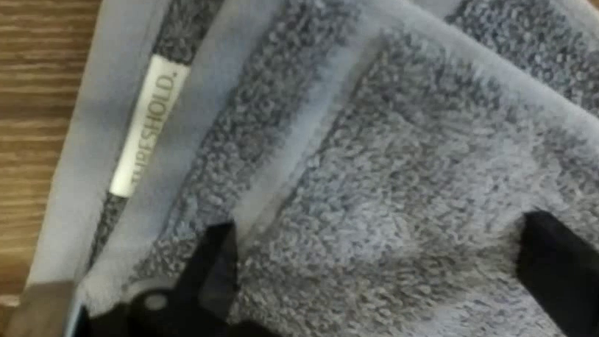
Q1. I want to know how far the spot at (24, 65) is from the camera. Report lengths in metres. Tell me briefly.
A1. The spot at (24, 65) sits about 0.143 m away.

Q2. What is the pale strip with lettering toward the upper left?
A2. It's a cream-coloured fabric label sewn onto the cloth.

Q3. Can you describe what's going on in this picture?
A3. Grey terry cloths with smooth borders lie overlapping on a brown wood-grain surface. Dark gripper parts reach in from the bottom left and the right edge, and the view is slightly blurry.

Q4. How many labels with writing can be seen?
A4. Just one.

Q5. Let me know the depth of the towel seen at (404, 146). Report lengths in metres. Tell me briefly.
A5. The towel seen at (404, 146) sits about 0.150 m away.

